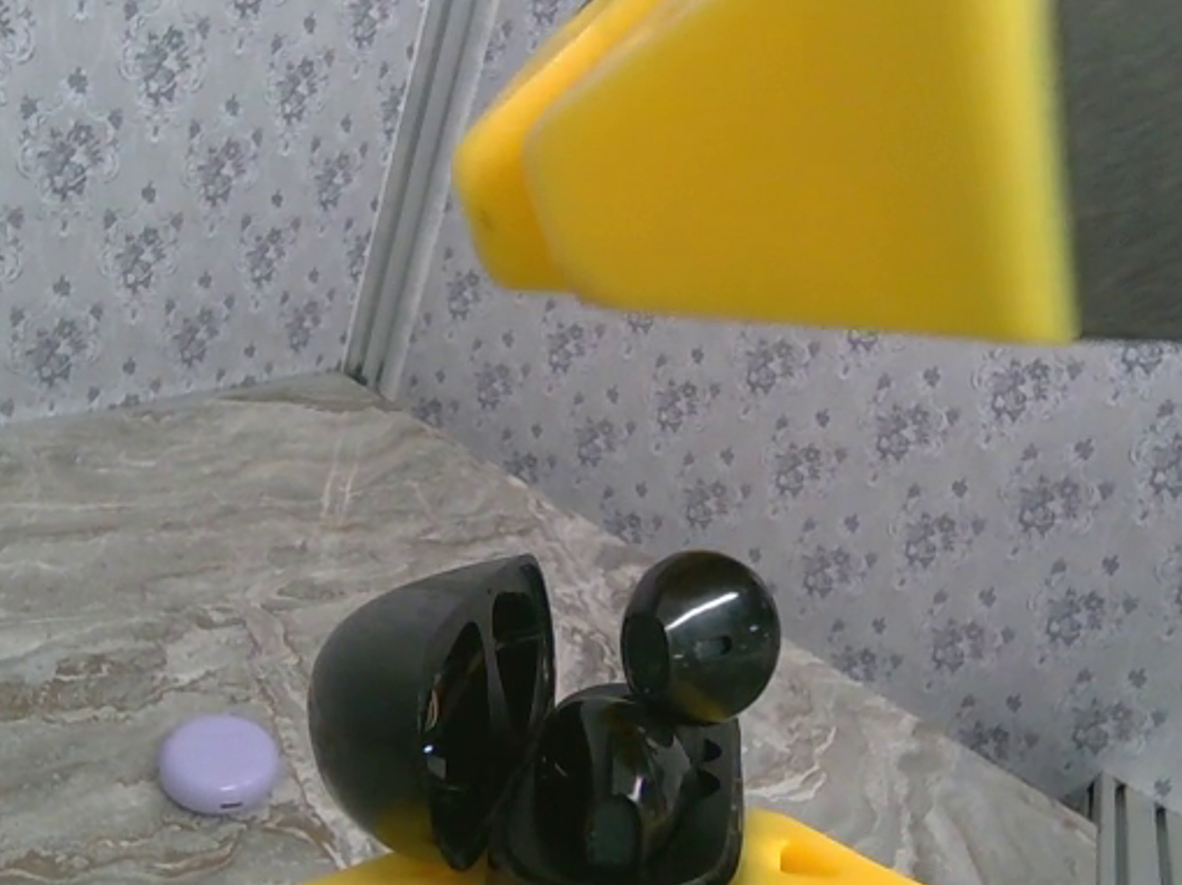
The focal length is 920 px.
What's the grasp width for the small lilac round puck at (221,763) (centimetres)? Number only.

5.0

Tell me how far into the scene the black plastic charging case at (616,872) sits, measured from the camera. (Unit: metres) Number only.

0.067

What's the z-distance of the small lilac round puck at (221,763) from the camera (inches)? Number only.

15.4

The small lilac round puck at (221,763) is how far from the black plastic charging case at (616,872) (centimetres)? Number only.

37.0

